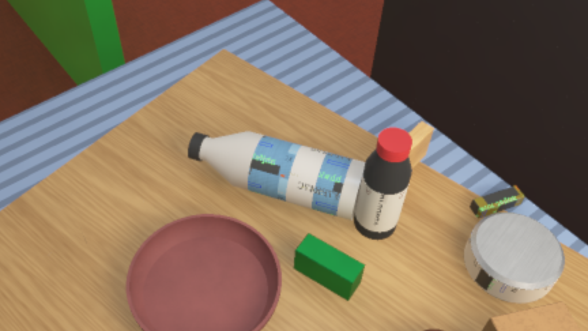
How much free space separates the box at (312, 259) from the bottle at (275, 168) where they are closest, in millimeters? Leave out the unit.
38

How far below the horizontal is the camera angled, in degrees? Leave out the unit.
50

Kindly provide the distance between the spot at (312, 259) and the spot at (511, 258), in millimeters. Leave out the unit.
184

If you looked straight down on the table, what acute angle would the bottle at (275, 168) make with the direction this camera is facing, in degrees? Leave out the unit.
75

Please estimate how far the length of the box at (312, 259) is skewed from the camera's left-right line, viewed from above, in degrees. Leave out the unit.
33

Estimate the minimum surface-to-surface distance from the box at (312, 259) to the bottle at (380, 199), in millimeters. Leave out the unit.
49

